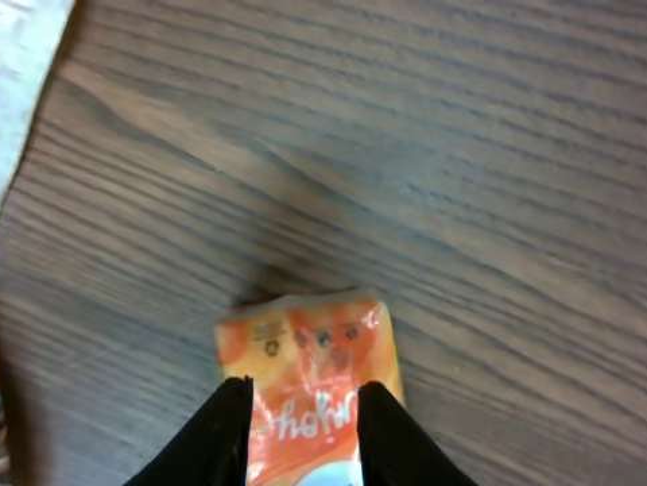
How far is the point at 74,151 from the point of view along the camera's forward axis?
146 mm

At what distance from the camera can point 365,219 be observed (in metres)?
0.150

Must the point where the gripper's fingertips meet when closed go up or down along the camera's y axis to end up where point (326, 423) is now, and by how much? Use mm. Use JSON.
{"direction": "down", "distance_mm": 18}

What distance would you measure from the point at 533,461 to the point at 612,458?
0.093 feet

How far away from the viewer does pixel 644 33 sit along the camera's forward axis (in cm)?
15.0

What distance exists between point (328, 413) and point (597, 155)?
0.124 metres

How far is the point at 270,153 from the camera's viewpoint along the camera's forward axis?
5.83 inches

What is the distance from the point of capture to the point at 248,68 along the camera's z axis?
0.480ft

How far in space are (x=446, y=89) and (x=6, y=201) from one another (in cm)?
15.6

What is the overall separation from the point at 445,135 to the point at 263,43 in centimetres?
6.9

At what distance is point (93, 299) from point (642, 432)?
19.9cm

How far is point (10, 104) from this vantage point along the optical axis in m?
0.135

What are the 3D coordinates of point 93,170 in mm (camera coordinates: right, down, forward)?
(-79, -25, 146)

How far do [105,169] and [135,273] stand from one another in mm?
37

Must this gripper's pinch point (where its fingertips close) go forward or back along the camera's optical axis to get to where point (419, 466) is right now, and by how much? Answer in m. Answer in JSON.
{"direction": "back", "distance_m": 0.035}

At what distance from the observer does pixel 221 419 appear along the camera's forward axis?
73 mm

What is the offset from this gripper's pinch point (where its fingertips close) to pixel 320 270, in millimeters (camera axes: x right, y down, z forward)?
(2, -25, 56)

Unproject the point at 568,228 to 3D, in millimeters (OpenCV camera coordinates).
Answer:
(84, -5, 153)

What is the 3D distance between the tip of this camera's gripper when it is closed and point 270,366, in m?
0.034

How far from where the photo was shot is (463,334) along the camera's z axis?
0.154 m

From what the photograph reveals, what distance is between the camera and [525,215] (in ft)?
0.499

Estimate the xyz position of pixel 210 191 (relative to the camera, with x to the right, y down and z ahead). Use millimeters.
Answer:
(-39, -18, 148)
